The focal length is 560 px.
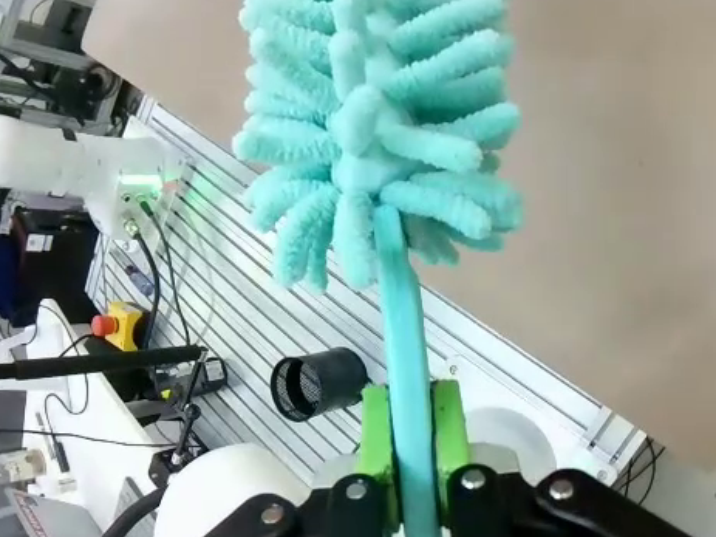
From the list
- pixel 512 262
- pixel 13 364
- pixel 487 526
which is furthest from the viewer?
pixel 13 364

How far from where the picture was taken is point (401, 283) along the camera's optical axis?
137 mm

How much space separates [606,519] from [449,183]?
0.09m

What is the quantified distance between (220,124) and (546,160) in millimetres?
417

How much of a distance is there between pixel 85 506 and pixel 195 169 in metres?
0.73

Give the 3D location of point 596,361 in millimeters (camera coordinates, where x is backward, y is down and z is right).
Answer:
(-417, 76, 191)

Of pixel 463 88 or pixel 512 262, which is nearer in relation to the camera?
pixel 463 88

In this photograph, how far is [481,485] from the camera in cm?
11.0

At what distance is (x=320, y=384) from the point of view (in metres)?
0.68

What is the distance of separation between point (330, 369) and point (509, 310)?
0.994ft

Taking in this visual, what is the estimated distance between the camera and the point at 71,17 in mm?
2382

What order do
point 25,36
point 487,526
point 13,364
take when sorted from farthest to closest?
point 25,36 > point 13,364 > point 487,526

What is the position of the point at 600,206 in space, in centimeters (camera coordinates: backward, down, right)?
(-41.4, -4.9, 19.3)

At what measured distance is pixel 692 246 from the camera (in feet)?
1.22

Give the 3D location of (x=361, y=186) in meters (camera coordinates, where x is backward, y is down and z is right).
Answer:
(-0.135, -0.020, 0.001)

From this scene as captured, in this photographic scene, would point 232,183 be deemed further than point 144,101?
No

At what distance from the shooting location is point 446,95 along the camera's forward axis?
135 millimetres

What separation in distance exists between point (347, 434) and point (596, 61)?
1.843ft

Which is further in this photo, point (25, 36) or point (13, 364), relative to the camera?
point (25, 36)

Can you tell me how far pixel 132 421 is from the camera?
88.7 centimetres

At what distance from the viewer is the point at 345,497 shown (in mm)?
109

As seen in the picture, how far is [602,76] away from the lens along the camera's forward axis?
40.7 centimetres

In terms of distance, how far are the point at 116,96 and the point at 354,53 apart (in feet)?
8.45
